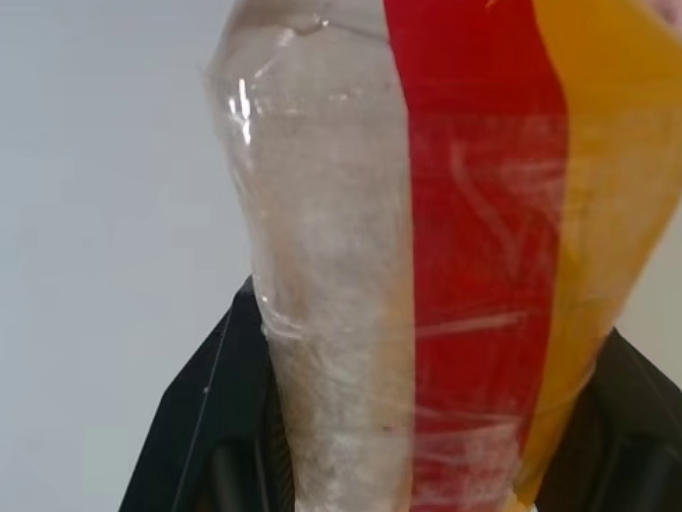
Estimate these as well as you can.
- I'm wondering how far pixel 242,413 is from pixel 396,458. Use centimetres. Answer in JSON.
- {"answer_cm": 2.0}
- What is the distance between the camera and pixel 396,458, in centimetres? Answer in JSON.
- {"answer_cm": 6.9}
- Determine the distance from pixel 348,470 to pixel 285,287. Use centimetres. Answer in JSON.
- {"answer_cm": 2.5}
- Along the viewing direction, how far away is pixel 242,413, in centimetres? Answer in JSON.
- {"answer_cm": 6.3}
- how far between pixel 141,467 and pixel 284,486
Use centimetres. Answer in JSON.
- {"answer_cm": 1.8}
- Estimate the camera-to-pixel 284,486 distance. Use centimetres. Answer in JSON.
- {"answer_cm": 7.0}
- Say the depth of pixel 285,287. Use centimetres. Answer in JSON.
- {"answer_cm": 6.7}
